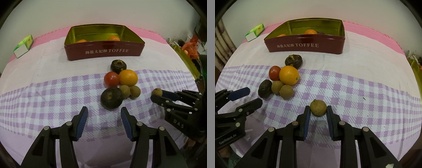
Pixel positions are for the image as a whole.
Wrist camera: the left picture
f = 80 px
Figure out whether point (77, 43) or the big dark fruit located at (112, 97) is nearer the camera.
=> the big dark fruit located at (112, 97)
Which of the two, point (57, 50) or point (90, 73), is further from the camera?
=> point (57, 50)
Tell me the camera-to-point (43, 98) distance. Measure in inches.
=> 5.4 inches
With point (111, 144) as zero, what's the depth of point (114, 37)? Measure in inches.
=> 3.8 inches
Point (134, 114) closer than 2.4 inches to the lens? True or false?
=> false
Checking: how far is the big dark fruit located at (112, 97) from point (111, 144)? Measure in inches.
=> 3.2 inches
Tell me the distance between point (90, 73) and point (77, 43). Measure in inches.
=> 3.1 inches
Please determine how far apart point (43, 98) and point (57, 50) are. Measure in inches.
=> 7.1 inches
